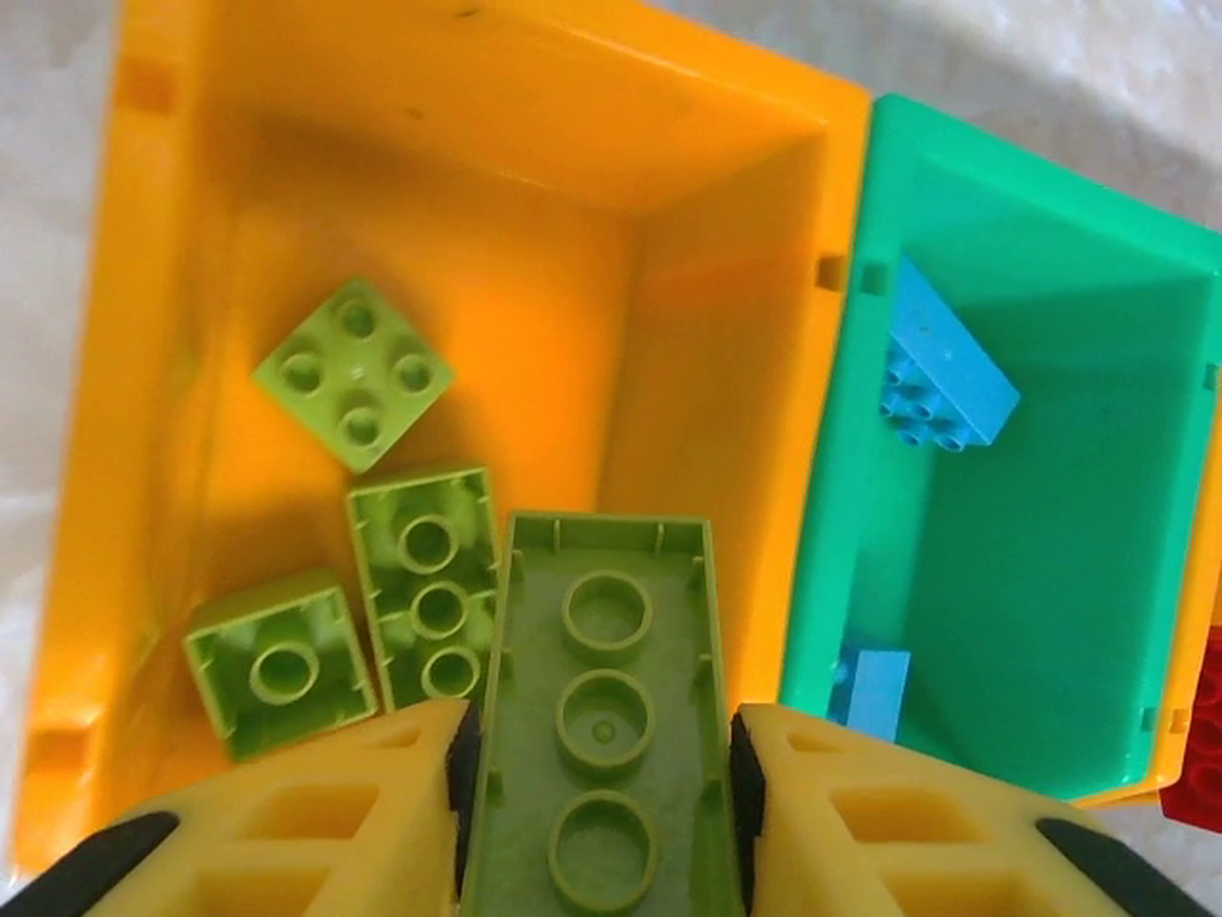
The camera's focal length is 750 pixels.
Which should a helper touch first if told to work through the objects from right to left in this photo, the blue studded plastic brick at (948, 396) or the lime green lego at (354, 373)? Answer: the blue studded plastic brick
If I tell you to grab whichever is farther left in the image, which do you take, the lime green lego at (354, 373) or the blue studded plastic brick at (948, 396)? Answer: the lime green lego
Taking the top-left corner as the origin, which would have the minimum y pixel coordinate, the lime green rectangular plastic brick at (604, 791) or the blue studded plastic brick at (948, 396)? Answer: the blue studded plastic brick
